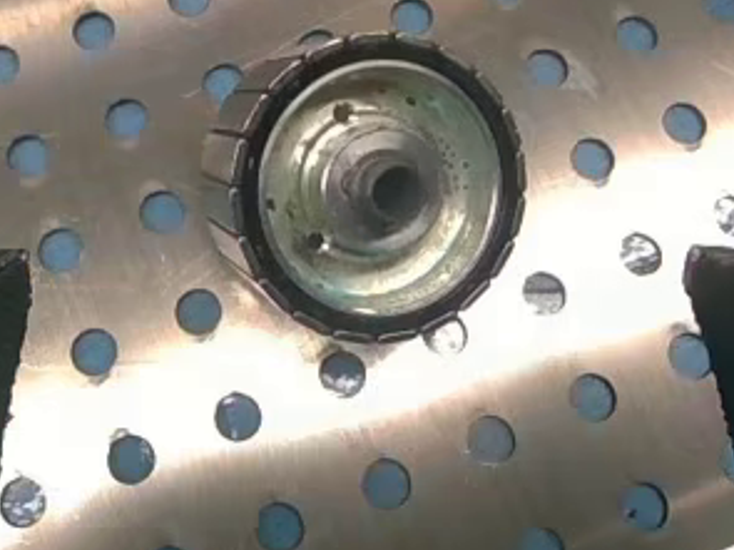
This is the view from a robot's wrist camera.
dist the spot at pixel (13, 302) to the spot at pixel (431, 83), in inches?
2.6 inches
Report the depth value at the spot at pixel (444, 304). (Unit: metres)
0.141 metres
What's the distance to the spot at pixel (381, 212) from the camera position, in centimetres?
13.3 centimetres
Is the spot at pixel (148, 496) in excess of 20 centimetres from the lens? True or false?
false
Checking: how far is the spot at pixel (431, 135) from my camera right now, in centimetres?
13.6 centimetres
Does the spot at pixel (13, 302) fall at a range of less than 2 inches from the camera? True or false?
false
